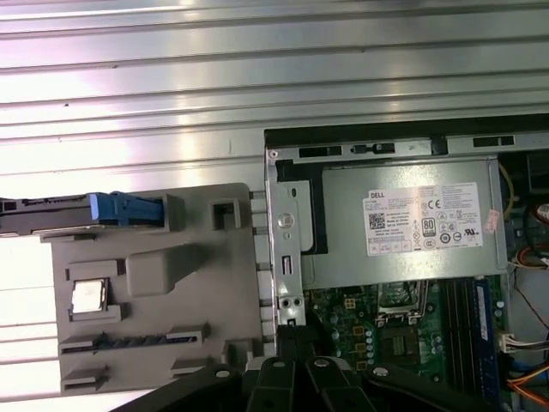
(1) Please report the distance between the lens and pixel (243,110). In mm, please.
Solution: 385 mm
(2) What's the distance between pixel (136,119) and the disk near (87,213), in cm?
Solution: 19.5 cm
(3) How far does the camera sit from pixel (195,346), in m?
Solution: 0.361 m
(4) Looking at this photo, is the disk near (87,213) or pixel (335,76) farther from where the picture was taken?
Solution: pixel (335,76)
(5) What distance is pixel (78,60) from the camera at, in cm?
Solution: 38.4 cm
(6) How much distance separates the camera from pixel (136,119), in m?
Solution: 0.382 m
